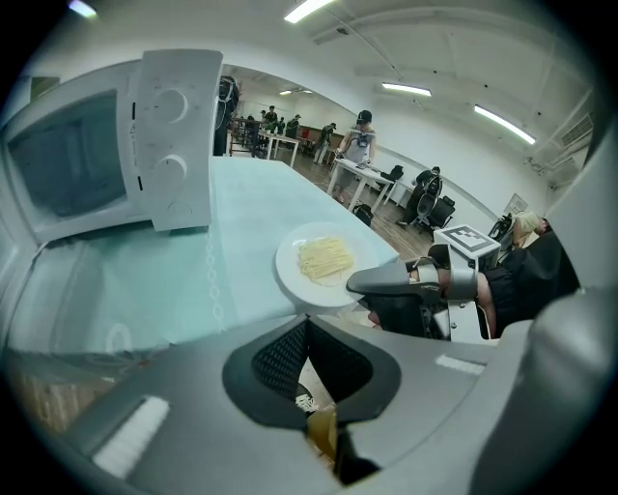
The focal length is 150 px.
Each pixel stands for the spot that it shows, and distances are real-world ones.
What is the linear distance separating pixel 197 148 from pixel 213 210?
160 millimetres

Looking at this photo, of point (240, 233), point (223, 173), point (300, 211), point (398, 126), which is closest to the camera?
point (240, 233)

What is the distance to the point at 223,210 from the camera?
0.935 feet

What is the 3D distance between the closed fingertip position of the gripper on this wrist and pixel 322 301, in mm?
60

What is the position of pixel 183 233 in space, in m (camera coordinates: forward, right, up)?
(0.204, -0.211, 0.017)

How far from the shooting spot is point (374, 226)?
7.912 ft

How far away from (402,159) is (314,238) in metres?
5.134

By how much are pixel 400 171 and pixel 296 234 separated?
4.985 m

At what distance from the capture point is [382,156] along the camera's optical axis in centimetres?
404.1

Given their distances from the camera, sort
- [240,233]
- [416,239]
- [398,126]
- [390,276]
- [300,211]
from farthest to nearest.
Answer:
[398,126] > [416,239] > [300,211] > [240,233] > [390,276]

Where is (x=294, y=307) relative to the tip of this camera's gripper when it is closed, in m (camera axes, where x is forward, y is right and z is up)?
(0.064, -0.024, -0.028)

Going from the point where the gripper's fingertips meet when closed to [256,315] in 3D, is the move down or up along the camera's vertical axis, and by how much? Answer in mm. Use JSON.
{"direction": "down", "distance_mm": 30}

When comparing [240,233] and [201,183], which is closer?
[201,183]

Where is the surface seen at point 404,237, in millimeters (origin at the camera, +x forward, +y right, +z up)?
(2503, 1858, 115)

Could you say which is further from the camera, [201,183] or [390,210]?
[390,210]

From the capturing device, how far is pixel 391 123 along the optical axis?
339.8 centimetres

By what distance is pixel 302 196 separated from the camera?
456 mm

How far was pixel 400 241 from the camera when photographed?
233.0 centimetres

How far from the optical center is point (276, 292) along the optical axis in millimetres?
183

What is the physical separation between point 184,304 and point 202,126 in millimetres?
210

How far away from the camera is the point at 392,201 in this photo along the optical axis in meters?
4.059

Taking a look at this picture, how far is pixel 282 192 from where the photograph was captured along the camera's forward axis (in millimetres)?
437

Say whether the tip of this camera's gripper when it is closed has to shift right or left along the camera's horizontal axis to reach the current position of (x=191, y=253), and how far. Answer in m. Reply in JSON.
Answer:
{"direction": "left", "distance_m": 0.179}

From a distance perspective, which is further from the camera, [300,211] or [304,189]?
[304,189]

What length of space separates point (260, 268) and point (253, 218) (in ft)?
0.431

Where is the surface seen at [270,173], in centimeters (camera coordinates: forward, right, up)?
(57.1, -15.5, 29.5)

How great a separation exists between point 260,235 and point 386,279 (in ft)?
0.705
